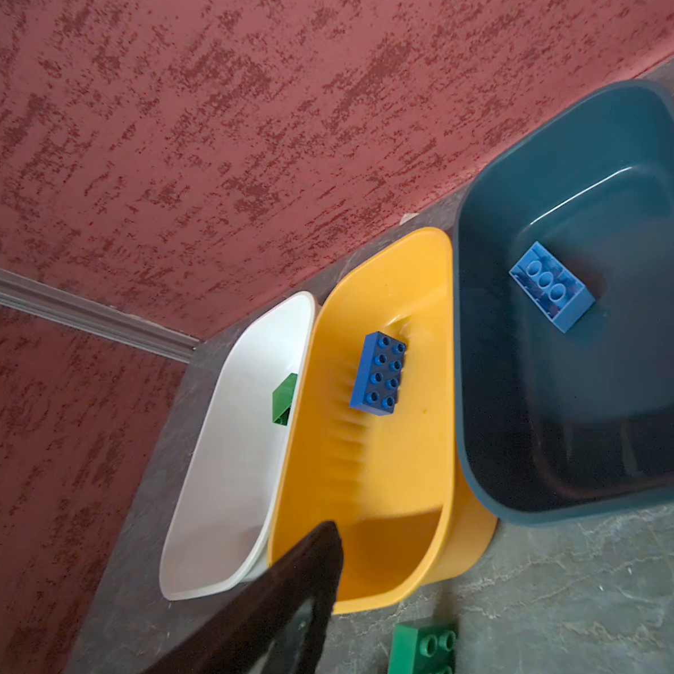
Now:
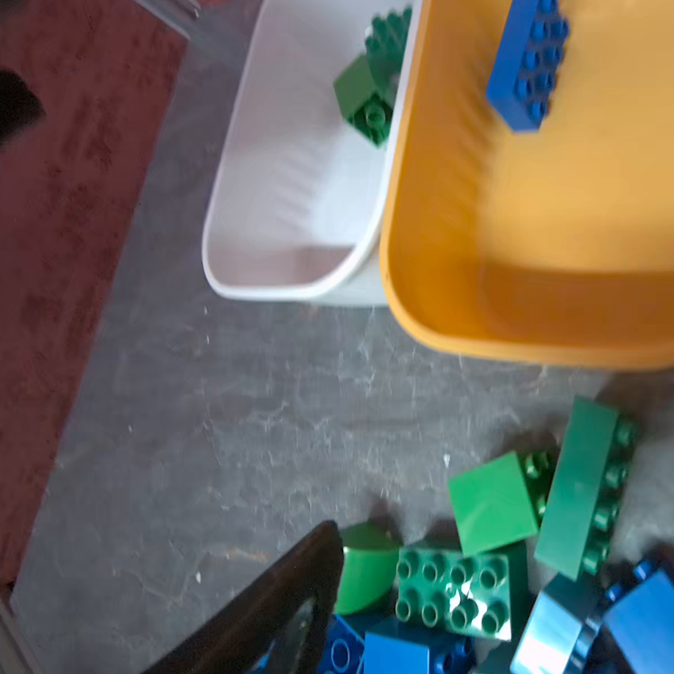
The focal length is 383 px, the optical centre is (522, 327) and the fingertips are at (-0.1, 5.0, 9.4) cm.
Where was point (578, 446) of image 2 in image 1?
[398, 667]
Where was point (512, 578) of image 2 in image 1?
out of view
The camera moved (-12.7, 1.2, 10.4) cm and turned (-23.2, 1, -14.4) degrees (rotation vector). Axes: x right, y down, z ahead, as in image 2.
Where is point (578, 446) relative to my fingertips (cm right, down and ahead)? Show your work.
Same point in image 1: (398, 667)
Lens distortion: small
With the camera's turn undone = (398, 667) rotated by (23.2, -1, 14.4) degrees = (368, 426)
Parallax in x = 368 - 578 = -210 px
Pixels from centre = 368 - 522 = -154 px
Depth = (focal length · move right - pixels from centre · move ahead) / parallax = (383 · (-12.7) - (-154) · 10.4) / (-210) = (-4864.1 - (-1601.6)) / (-210) = -3262.5 / (-210) = 15.5 cm
Right of the camera ≈ 2.2 cm
Down from the camera ≈ 4.5 cm
Offset = (right, down, depth) - fingertips = (2.2, 4.5, 15.5) - (-0.1, 5.0, 9.4) = (2.3, -0.5, 6.1) cm
Would the fingertips close on that exact spot? no
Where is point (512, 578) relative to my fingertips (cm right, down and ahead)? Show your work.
Same point in image 1: out of view, so can't triangulate
Depth ≈ 17.5 cm
Right of the camera ≈ -0.5 cm
Down from the camera ≈ 10.8 cm
Offset = (right, down, depth) - fingertips = (-0.5, 10.8, 17.5) - (-0.1, 5.0, 9.4) = (-0.4, 5.8, 8.1) cm
Would the fingertips close on that exact spot? no
